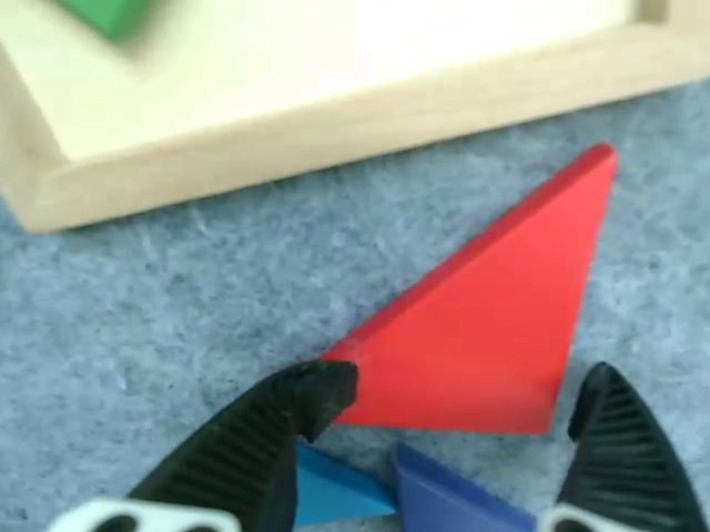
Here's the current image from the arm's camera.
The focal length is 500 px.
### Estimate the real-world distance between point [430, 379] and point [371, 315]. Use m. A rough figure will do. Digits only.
0.02

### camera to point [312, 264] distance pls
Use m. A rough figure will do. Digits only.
0.10

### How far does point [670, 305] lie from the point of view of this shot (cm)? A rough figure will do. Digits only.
11

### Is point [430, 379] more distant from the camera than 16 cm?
No

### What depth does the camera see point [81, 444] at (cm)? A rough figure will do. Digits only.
13

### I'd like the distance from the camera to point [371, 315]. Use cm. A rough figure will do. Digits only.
11

